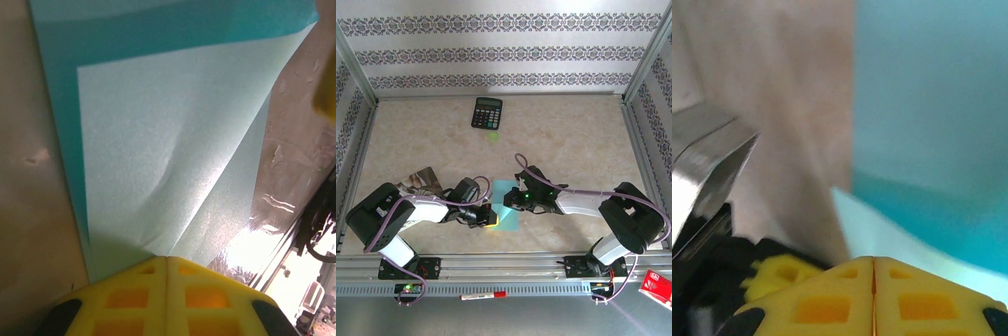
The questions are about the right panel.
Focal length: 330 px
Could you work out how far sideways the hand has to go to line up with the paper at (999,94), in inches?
Best guess: 1.3 inches to the right.
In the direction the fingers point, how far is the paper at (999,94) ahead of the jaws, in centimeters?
1.9 centimeters more.
